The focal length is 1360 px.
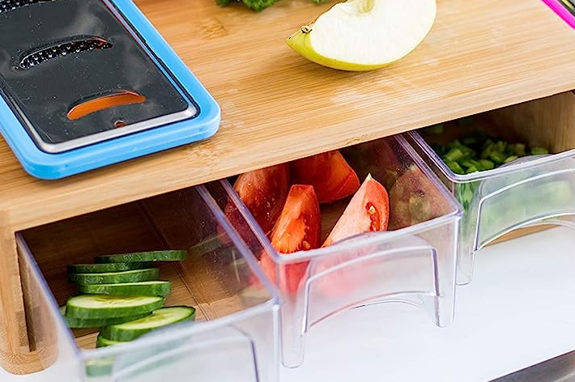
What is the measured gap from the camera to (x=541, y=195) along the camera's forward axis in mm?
938

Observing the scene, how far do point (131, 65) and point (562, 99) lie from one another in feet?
1.00

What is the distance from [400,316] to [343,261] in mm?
105

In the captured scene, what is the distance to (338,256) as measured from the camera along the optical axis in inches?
33.6

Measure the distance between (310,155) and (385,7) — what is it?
0.38 feet

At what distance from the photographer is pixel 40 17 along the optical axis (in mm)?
939

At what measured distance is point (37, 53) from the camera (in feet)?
2.97

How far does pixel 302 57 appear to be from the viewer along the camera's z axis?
3.11 ft

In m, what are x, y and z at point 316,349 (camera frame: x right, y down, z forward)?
(0.02, 0.11, 0.92)

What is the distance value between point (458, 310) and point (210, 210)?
20 cm

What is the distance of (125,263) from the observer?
0.89m

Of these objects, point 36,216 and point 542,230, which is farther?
point 542,230

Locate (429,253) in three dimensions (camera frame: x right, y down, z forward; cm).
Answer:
(9, 4, 88)

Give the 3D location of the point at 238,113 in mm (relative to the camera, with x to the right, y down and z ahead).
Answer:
(-32, -51, 890)

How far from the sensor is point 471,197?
904 millimetres

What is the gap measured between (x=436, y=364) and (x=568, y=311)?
108 millimetres

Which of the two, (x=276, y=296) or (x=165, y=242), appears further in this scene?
(x=165, y=242)

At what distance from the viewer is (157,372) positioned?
0.81 m

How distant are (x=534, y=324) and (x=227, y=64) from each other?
28 centimetres

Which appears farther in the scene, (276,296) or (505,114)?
(505,114)

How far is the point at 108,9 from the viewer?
0.95 meters
